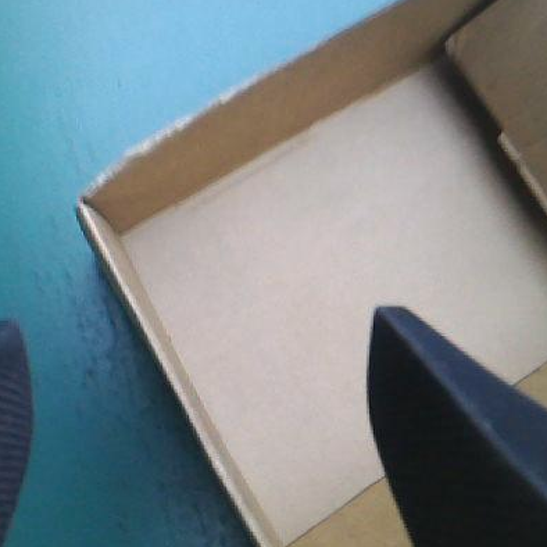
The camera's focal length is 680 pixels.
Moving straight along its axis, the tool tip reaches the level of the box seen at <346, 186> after 28.1 centimetres.
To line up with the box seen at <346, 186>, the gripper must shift right.
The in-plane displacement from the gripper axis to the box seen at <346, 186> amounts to 9.3 centimetres right and 7.5 centimetres down.
